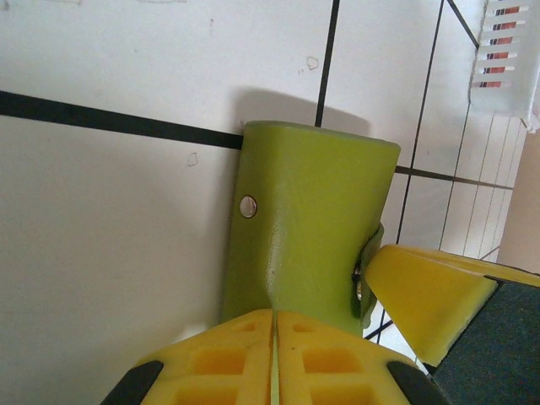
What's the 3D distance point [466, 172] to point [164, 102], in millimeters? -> 297 millimeters
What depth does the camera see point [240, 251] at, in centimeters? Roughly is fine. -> 9 centimeters
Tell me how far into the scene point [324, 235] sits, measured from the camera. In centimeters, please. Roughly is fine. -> 11 centimeters
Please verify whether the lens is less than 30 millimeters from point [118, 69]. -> no
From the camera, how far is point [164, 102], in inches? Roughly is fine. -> 3 inches
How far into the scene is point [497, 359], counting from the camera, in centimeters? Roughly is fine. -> 10 centimeters
